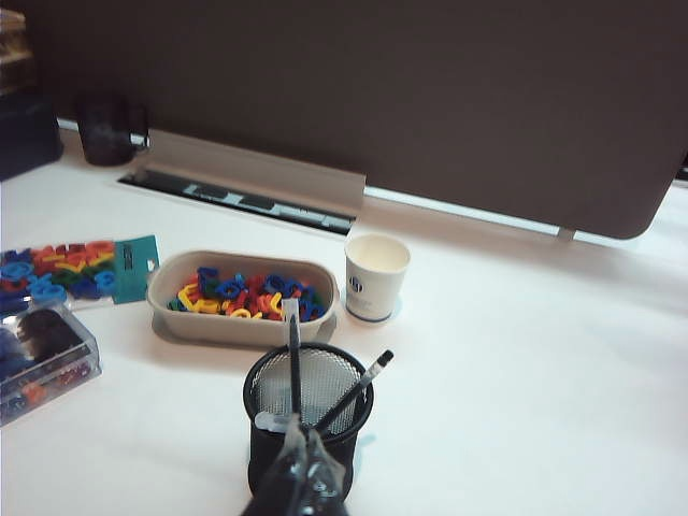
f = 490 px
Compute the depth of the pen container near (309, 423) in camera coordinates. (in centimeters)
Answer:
37.0
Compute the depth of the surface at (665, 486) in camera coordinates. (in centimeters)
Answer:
42.0
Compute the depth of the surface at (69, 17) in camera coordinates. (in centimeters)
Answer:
76.0
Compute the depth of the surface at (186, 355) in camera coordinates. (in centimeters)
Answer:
48.3
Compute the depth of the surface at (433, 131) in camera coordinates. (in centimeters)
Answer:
71.5
